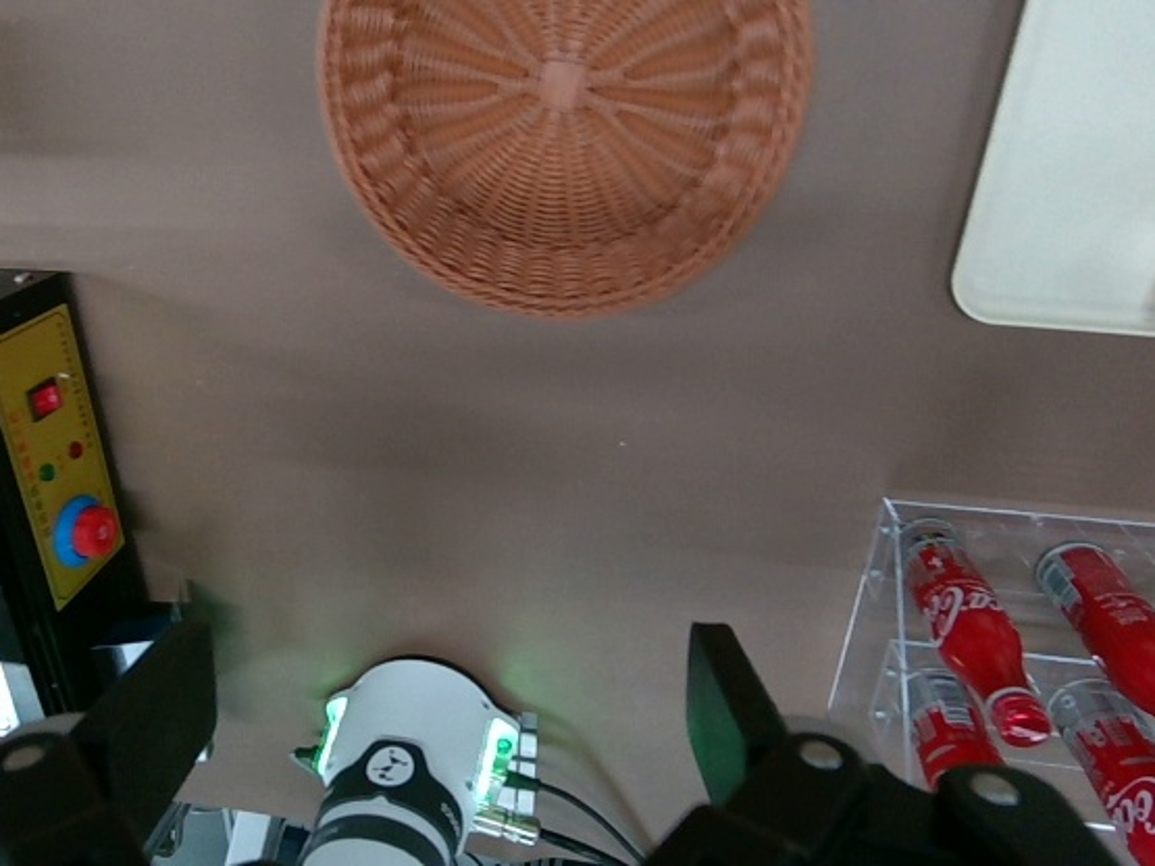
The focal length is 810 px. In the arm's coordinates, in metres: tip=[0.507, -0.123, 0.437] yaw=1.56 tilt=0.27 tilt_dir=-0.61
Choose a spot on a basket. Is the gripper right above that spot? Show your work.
Basket: pixel (565, 75)
Spot straight below the gripper: (593, 218)
Offset right in the picture ~ -0.020 m
Offset up in the picture ~ 0.093 m
Picture right, in the arm's axes = (cos(yaw), sin(yaw)) = (cos(1.56), sin(1.56)) = (0.011, 1.000)
Picture up, in the arm's axes = (-sin(yaw), cos(yaw)) = (-1.000, 0.011)
Move = offset right * picture right + offset up * picture up = -0.020 * (0.011, 1.000) + 0.093 * (-1.000, 0.011) = (-0.093, -0.019) m
New position = tip + move = (0.507, -0.123) + (-0.093, -0.019) = (0.414, -0.142) m
Length of the move = sqrt((-0.093)**2 + (-0.019)**2) = 0.095 m
Lined up (within 0.02 m)? 0.095 >= 0.02, so no
